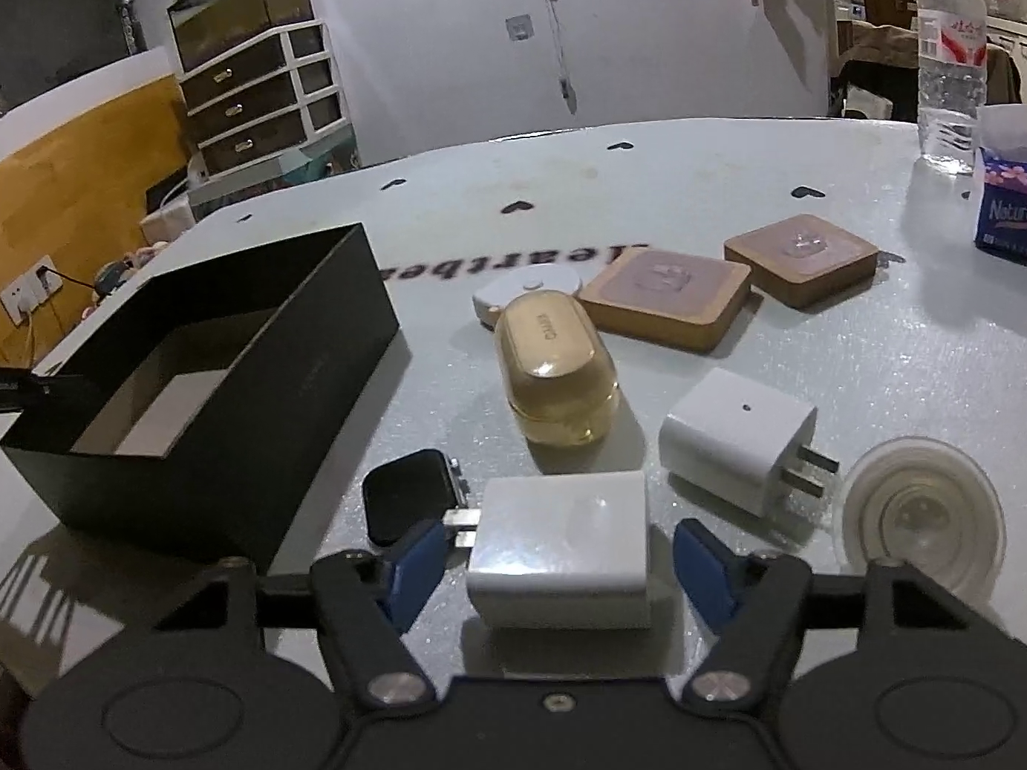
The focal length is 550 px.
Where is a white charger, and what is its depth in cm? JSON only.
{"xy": [563, 547], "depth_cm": 15.2}
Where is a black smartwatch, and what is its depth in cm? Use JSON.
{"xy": [406, 498], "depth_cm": 19.7}
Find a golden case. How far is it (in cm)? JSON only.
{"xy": [555, 371], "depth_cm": 19.8}
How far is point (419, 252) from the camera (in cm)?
40.9
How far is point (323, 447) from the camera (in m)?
0.238
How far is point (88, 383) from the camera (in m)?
0.257
